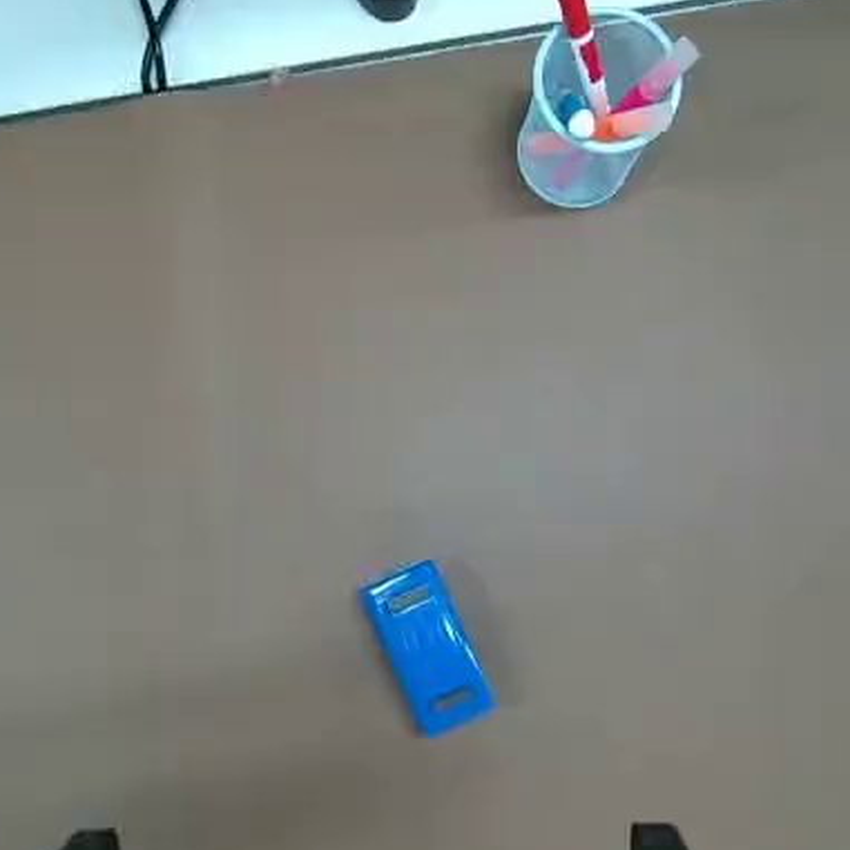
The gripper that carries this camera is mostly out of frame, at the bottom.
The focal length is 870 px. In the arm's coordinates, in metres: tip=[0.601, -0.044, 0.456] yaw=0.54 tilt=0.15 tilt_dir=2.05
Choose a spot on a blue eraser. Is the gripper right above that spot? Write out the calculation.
Blue eraser: at (411, 612)
Where the gripper would land: (415, 634)
Offset right in the image ≈ -0.002 m
Offset up in the image ≈ 0.014 m
Image right, in the arm's axes = (cos(yaw), sin(yaw)) = (cos(0.54), sin(0.54)) = (0.858, 0.514)
Image up, in the arm's axes = (-sin(yaw), cos(yaw)) = (-0.514, 0.858)
Move = offset right × image right + offset up × image up = -0.002 × (0.858, 0.514) + 0.014 × (-0.514, 0.858) = (-0.009, 0.011) m
New position = tip + move = (0.601, -0.044) + (-0.009, 0.011) = (0.592, -0.033) m
Distance to move = √((-0.009)² + 0.011²) = 0.014 m
Lined up (within 0.02 m)? 0.014 < 0.02, so yes
